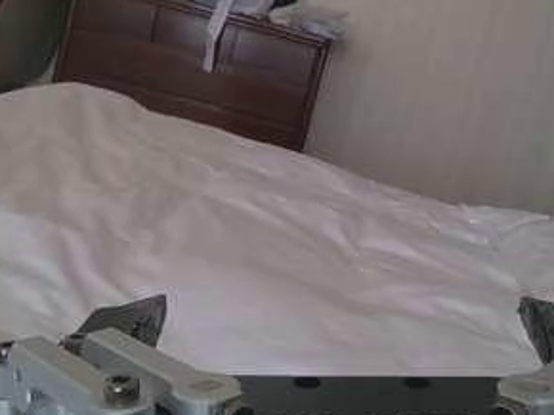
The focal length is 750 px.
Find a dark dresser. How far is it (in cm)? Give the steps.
Position in the image: (136, 43)
Edges: (67, 28), (316, 95)
Size in pixels = sqrt((316 - 67)^2 + (95 - 28)^2) = 258 px
Actual size ≈ 114.0 cm
Distance = focal length * actual size / size in pixels = 750 * 114.0 / 258 = 331.4 cm
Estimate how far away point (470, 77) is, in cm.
368.9
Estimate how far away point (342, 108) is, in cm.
375.5
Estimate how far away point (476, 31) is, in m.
3.66
